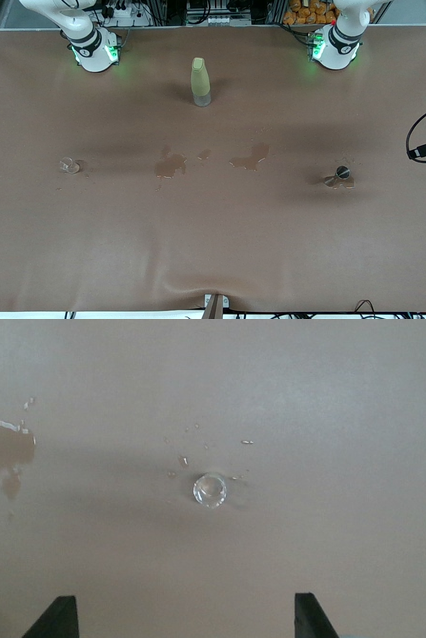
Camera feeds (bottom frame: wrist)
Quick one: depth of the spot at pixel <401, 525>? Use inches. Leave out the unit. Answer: 24.8
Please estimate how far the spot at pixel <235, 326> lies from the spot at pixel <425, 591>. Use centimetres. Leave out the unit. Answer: 55.9
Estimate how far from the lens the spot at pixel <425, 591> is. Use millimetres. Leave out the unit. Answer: 644
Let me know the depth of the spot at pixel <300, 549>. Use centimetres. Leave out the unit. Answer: 64.6
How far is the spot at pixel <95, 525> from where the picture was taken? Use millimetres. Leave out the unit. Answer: 664
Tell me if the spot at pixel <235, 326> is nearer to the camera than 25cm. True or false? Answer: false
